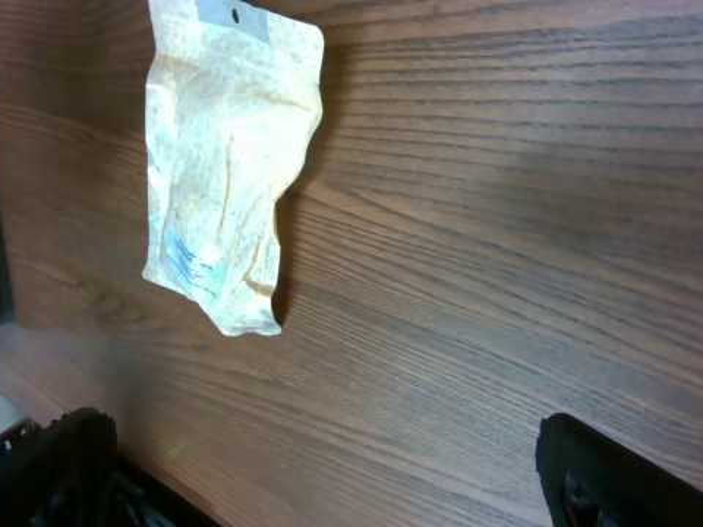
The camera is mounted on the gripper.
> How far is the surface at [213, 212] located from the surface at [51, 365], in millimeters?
roughly 402 millimeters
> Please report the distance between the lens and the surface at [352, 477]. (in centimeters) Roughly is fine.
Depth: 36 centimeters.
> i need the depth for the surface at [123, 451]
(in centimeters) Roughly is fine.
It's 53 centimeters away.
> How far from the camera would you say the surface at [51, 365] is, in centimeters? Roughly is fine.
Estimated at 56 centimeters.
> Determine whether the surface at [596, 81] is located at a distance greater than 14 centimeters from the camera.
yep
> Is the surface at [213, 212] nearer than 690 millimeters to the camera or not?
yep
